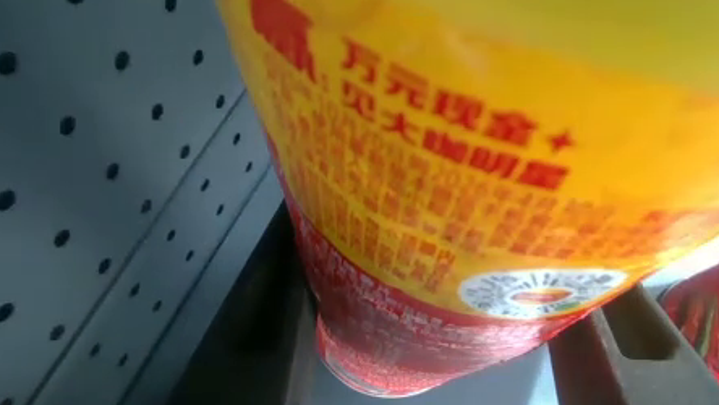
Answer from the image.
What depth does the camera see the surface at (193, 151) at? Give it in centimeters. Reply in plain English.
The depth of the surface at (193, 151) is 20.2 centimeters.
depth of the surface at (115, 365)
Give it in centimeters. Reply in plain English.
From the lens, the surface at (115, 365) is about 20.7 centimeters away.
What's the z-distance of the surface at (216, 167) from the camera? Give it in centimeters. Reply in plain English.
From the look of it, the surface at (216, 167) is 22.1 centimeters from the camera.
Is the surface at (128, 295) nearer the camera than the surface at (63, 219), or is it the reverse? Reply in plain English.
The surface at (128, 295) and the surface at (63, 219) differ in depth, and the closer of them is the surface at (63, 219).
I'm checking: the surface at (13, 175) further than 10 centimeters from the camera? Return a boolean.
True
i need the depth for the surface at (190, 302)
Give it in centimeters. Reply in plain English.
The surface at (190, 302) appears at a camera distance of 23.6 centimeters.
Between the surface at (190, 302) and the surface at (63, 219), how far is it? Give it in centimeters. Reply in plain English.
Taking depth into account, the surface at (63, 219) and the surface at (190, 302) are 9.0 centimeters apart.
What's the length of the vector from the surface at (193, 151) to the surface at (128, 295)? Give it in centimeters. Reply in plain English.
Measured point to point, the surface at (193, 151) and the surface at (128, 295) are 5.8 centimeters apart.
